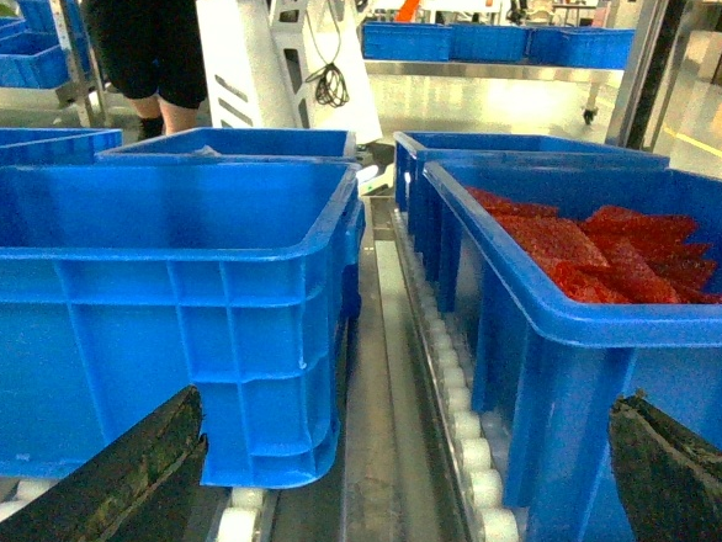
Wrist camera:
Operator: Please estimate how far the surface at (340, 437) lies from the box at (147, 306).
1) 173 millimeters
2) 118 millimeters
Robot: 1)
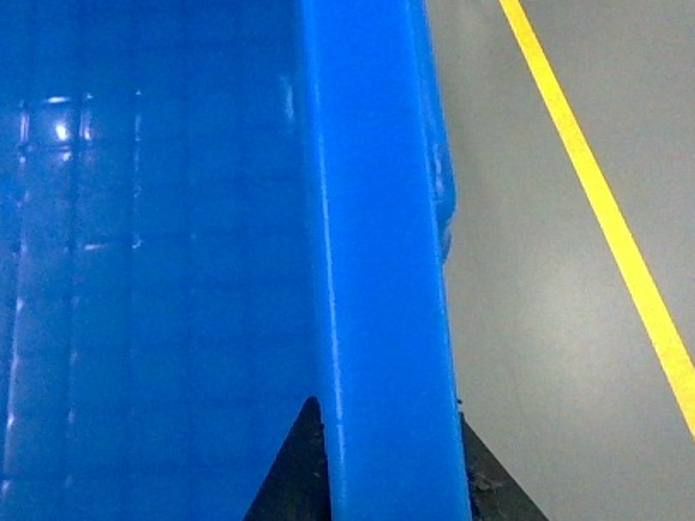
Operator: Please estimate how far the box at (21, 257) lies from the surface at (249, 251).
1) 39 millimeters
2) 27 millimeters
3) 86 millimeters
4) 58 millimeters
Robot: 3)
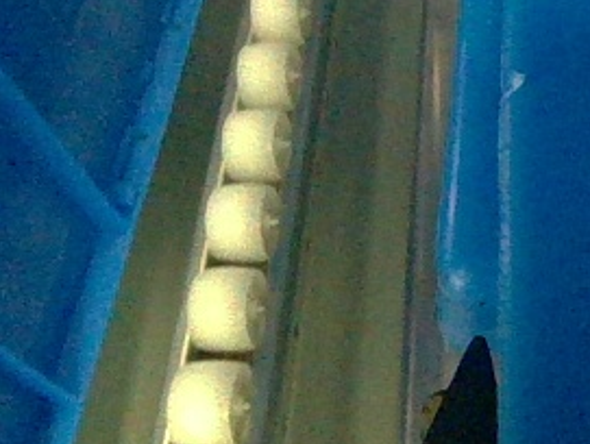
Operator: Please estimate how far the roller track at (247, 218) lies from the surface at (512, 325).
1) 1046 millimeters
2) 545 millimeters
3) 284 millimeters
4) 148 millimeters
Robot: 3)
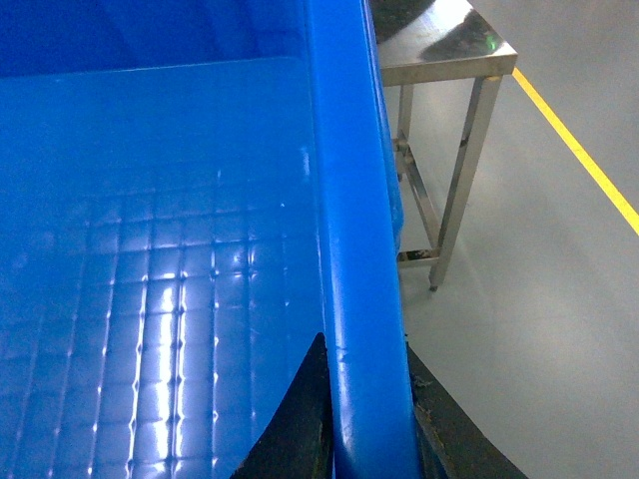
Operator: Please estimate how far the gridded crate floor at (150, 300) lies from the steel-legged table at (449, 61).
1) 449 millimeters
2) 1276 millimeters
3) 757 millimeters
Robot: 3)
